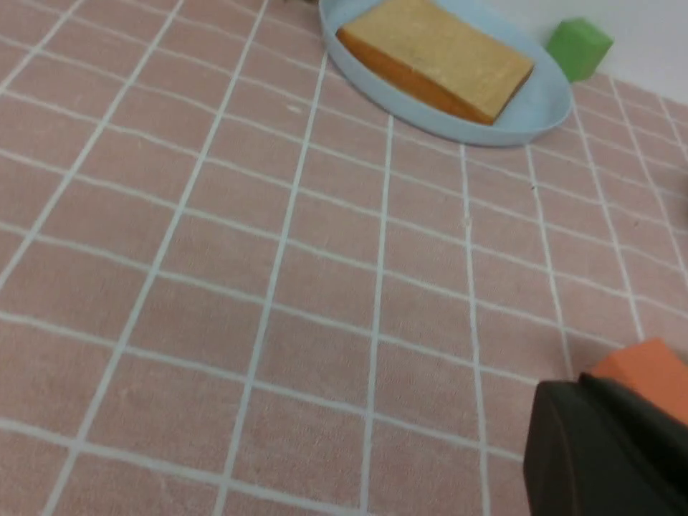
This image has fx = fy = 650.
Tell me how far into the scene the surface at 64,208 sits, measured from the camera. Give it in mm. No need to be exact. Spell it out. two hundred seventy-seven millimetres
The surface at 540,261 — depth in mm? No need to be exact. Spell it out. three hundred eighty-one millimetres
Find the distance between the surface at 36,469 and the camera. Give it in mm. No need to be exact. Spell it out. one hundred ninety-nine millimetres
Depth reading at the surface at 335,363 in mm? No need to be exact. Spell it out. two hundred seventy-two millimetres
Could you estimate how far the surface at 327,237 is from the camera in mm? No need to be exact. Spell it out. three hundred twenty-seven millimetres
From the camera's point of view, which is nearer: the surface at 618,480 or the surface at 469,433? the surface at 618,480
